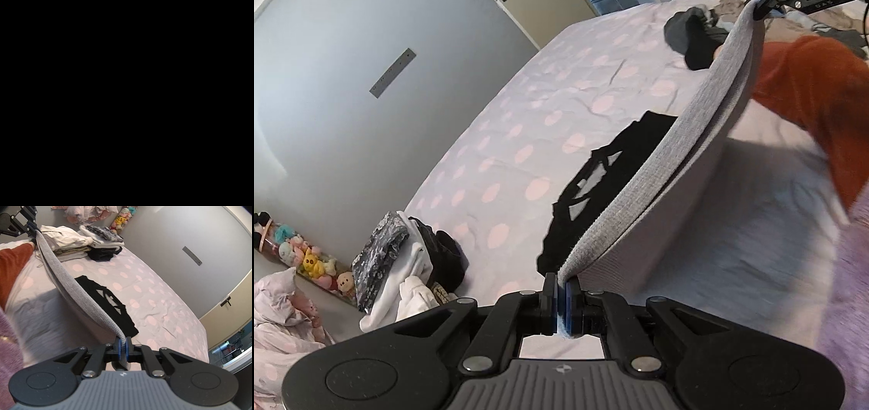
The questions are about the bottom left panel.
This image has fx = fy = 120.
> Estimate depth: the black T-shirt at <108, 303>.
around 59.0 cm
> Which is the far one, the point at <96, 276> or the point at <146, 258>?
the point at <146, 258>
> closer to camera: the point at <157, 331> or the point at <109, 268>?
the point at <157, 331>
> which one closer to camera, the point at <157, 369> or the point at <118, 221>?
the point at <157, 369>
